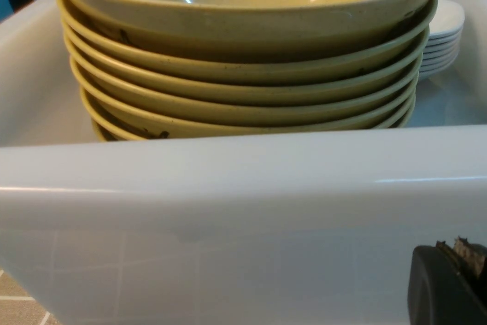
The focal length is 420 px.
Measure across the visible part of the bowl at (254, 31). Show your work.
Actual size ~ 12.5 cm
Edges: (102, 31), (389, 31)
Size in the image = 389 - 102 = 287 px
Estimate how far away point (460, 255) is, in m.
0.11
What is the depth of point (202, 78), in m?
0.18
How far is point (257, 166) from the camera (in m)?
0.12
